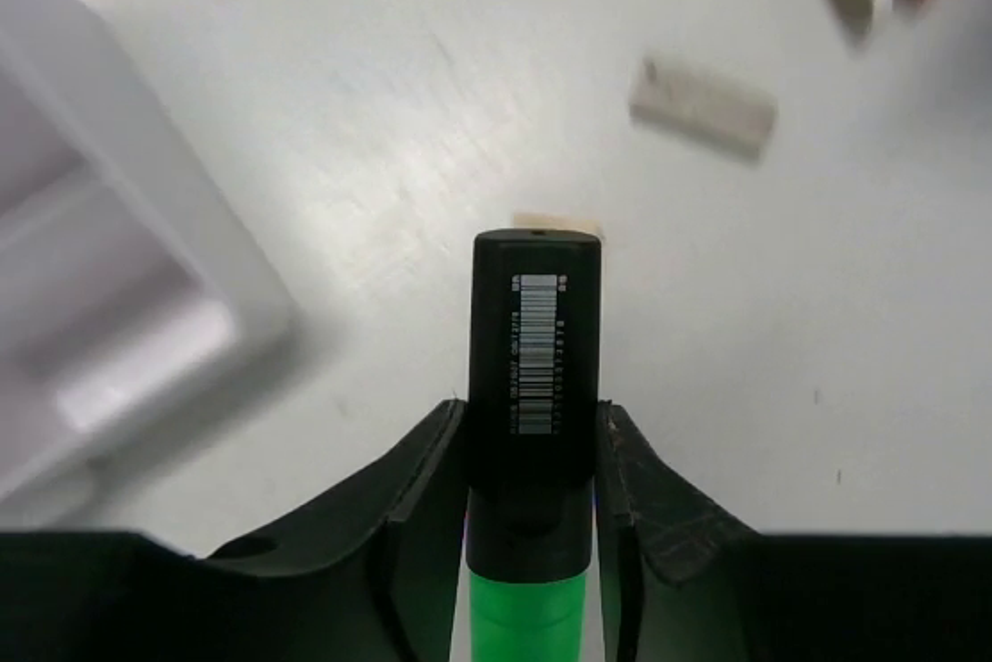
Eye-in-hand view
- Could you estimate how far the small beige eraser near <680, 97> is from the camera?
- 10.8 inches
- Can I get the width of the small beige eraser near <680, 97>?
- 1.0 inches
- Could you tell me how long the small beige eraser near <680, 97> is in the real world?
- 2.3 inches
